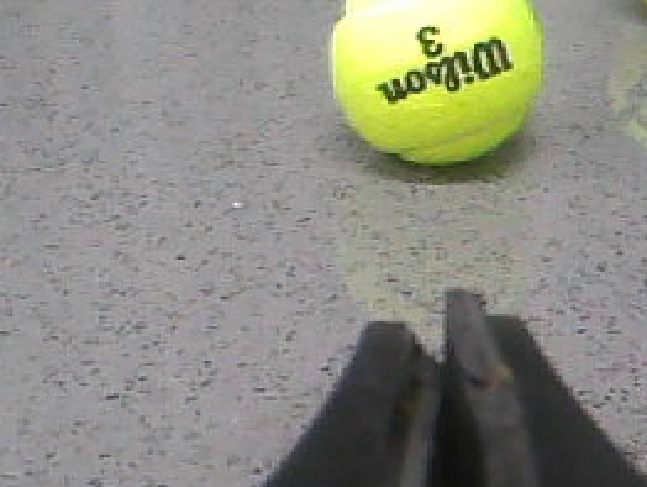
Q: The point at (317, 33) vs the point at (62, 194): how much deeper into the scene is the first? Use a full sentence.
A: Along the optical axis, the point at (317, 33) lies beyond the point at (62, 194) by 0.144 meters.
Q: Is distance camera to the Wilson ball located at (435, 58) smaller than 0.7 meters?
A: yes
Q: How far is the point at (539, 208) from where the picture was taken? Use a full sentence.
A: The point at (539, 208) lies at roughly 0.370 meters from the camera.
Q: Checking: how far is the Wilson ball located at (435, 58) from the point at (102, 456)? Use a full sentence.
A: The distance separating the Wilson ball located at (435, 58) and the point at (102, 456) is roughly 0.160 meters.
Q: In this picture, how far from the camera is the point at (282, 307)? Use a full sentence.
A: Seen from the camera, the point at (282, 307) lies at a depth of 0.324 meters.
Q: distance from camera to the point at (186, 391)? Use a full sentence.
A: In camera coordinates, the point at (186, 391) has a depth of 0.292 meters.
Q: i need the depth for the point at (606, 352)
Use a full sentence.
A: From where the picture was taken, the point at (606, 352) is about 0.298 meters away.
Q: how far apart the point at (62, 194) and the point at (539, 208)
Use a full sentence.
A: The distance from the point at (62, 194) to the point at (539, 208) is 0.150 meters.
